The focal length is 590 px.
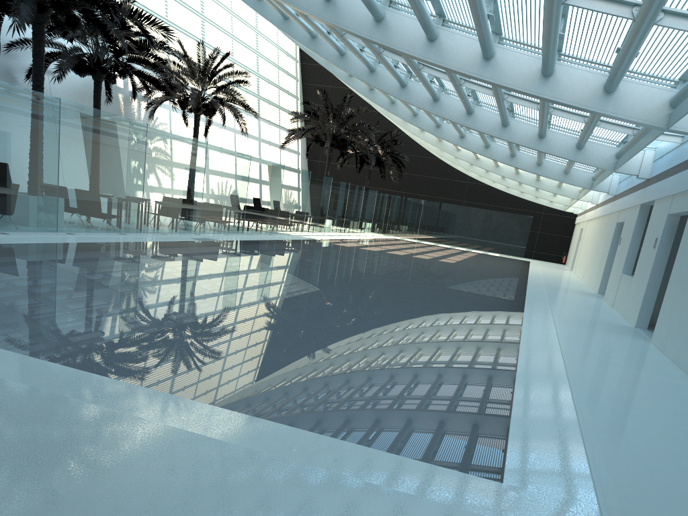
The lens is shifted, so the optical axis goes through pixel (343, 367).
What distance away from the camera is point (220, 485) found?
2.99 m

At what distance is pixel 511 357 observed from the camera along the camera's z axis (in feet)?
24.2

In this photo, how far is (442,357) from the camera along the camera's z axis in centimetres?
677

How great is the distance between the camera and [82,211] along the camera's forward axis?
12964 mm

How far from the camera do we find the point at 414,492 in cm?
328

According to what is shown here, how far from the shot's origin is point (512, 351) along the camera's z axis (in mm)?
7799

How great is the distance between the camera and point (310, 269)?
13.5 m

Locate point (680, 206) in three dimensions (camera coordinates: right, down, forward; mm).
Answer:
(6028, -2876, 10501)

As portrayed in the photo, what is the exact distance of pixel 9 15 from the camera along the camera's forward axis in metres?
12.2

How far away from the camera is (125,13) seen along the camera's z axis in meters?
12.8

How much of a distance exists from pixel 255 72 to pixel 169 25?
8.64 meters

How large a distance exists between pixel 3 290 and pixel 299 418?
176 inches

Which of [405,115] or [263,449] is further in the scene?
[405,115]

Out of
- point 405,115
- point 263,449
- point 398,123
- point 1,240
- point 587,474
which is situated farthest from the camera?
point 398,123

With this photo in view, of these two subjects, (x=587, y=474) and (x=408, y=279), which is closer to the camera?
(x=587, y=474)

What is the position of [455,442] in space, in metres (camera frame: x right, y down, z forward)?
(0.80, 0.54, 4.21)

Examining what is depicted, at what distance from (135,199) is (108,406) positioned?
40.0ft

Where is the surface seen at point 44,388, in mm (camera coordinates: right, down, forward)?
(-2013, 141, 3939)

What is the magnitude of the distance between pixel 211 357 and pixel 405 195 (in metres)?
37.3

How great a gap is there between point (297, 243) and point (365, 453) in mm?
17604

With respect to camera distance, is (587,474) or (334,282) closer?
(587,474)

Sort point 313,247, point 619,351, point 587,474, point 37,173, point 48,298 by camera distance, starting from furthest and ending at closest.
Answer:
point 313,247 → point 37,173 → point 619,351 → point 48,298 → point 587,474

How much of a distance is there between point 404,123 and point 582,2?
2227 centimetres
